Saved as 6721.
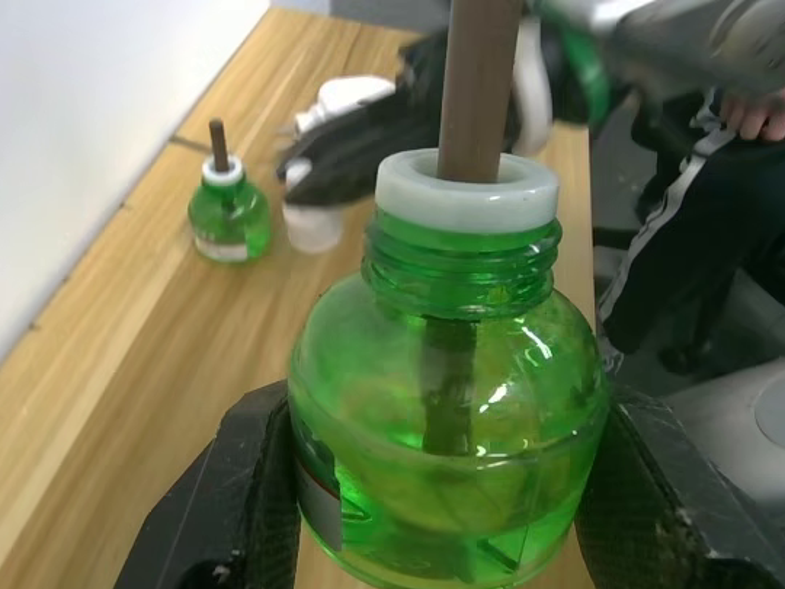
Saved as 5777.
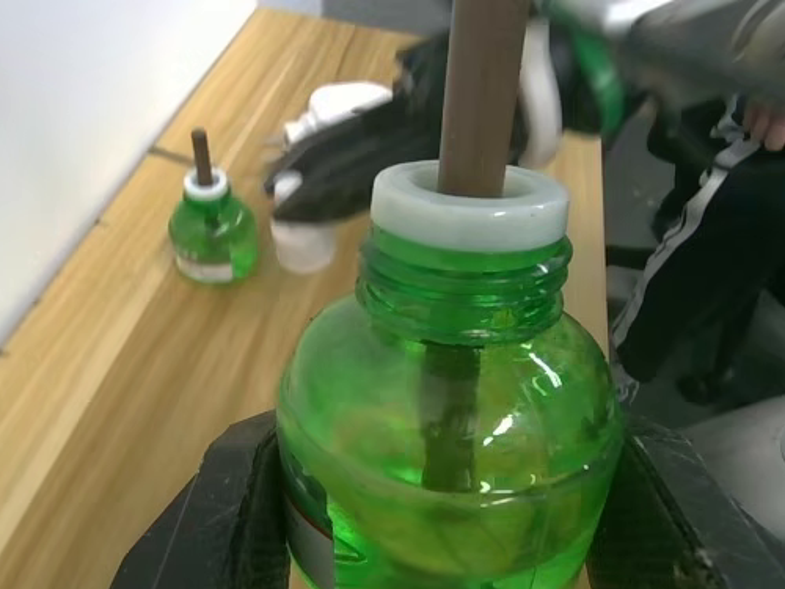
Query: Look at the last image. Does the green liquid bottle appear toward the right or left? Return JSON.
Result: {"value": "left"}
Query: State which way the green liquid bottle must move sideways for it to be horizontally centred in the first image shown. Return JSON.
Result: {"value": "right"}
